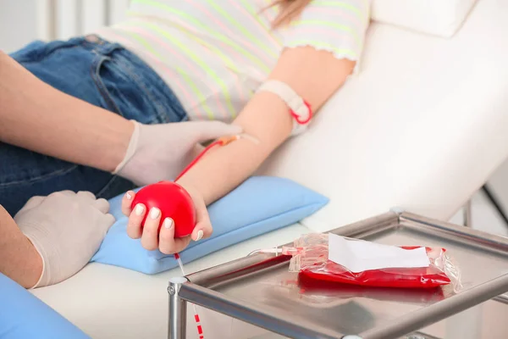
The physical width of the red stress ball at (x=168, y=205) comes out to 7 centimeters.
The depth of the red stress ball at (x=168, y=205) is 126 centimeters.
In this photo, of the sealed plastic packaging at (x=380, y=277) and the blue pillow at (x=225, y=220), the more distant one is the blue pillow.
From the lens, the latex glove at (x=168, y=148) is about 154 centimeters away.
Based on the photo, the length of the sealed plastic packaging at (x=380, y=277) is estimated at 20 centimeters.
The red stress ball at (x=168, y=205) and the latex glove at (x=168, y=148) sit about 29 centimeters from each other.
